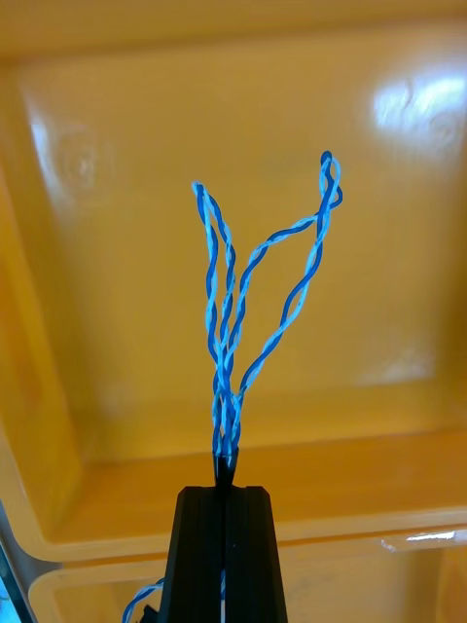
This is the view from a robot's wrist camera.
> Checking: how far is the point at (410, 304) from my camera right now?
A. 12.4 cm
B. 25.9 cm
B.
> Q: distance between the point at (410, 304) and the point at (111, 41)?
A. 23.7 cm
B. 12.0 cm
A.
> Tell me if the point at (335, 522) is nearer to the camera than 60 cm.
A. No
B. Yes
B.
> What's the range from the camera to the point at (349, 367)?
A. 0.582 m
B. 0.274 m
B.
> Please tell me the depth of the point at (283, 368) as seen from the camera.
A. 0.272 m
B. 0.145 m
A.
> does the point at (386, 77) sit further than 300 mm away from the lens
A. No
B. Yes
A.
